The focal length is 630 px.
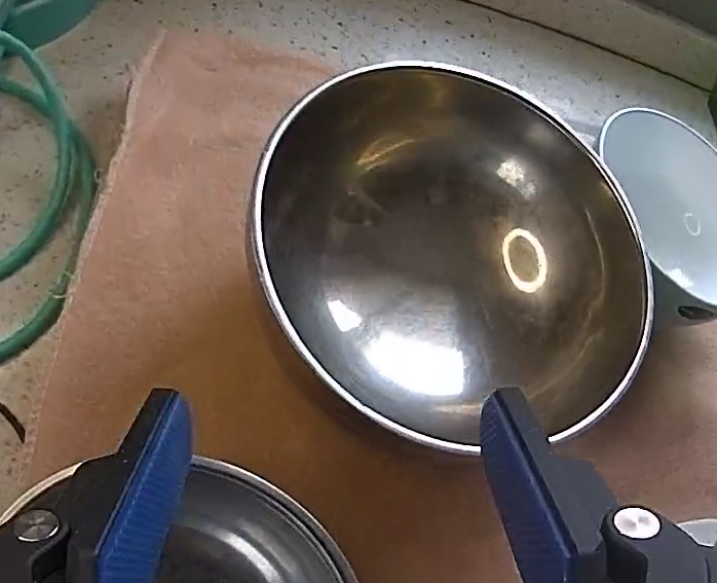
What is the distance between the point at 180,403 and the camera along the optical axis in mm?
113

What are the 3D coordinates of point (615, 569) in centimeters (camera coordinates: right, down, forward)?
(3.4, 3.7, 7.3)

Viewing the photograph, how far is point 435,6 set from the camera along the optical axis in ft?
1.35

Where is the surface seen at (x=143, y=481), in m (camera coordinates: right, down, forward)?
(-0.032, 0.029, 0.089)

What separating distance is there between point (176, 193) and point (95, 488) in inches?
7.16

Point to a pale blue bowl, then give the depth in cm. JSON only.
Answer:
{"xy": [687, 213], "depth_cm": 29.6}

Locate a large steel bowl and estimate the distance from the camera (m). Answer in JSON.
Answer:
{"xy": [451, 252], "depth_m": 0.240}

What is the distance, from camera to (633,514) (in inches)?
3.10

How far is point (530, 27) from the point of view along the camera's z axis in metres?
0.43

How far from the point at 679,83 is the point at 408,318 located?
0.40m

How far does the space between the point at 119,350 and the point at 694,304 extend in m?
0.23

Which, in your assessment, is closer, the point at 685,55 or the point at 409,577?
the point at 409,577

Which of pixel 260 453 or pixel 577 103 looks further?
pixel 577 103

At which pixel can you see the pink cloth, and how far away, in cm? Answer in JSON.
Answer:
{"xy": [183, 294], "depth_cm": 23.6}

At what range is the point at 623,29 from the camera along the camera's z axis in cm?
43.3

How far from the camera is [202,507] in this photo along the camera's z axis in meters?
0.17

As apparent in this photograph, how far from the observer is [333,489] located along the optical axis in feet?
0.73

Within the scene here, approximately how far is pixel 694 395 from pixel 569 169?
5.70 inches

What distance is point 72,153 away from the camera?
11.00 inches

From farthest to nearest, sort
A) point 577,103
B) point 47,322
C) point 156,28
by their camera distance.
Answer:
point 577,103 → point 156,28 → point 47,322
